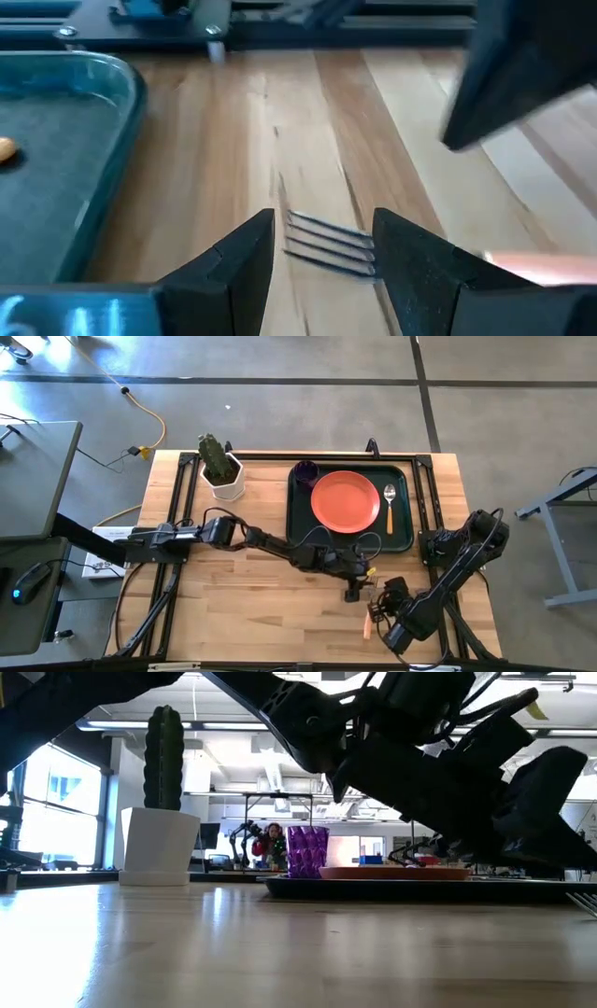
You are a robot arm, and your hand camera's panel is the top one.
How far does the hand need to go straight ahead to be even with the slim orange-handled fork at (326, 245)? -> 31 millimeters.
What is the vertical displacement of the slim orange-handled fork at (326, 245) from the gripper axis in the gripper frame? -> Nudge it 29 millimeters down.
